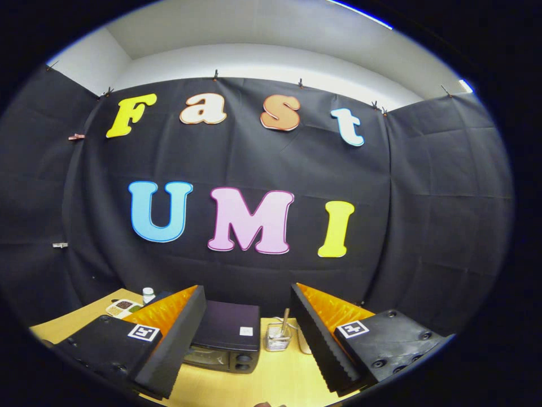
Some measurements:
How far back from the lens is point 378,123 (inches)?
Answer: From the viewpoint of this photo, point 378,123 is 38.2 in away.
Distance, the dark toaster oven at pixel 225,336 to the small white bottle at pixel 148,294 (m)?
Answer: From the dark toaster oven at pixel 225,336 to the small white bottle at pixel 148,294 it is 0.355 m.
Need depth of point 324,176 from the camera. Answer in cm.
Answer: The depth of point 324,176 is 88.9 cm.
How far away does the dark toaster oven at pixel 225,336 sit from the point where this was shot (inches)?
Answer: The range from the camera to the dark toaster oven at pixel 225,336 is 12.0 in.
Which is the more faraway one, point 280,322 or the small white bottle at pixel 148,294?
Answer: From the camera's viewpoint, the farther of point 280,322 and the small white bottle at pixel 148,294 is point 280,322.
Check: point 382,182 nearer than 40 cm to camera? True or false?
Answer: False.
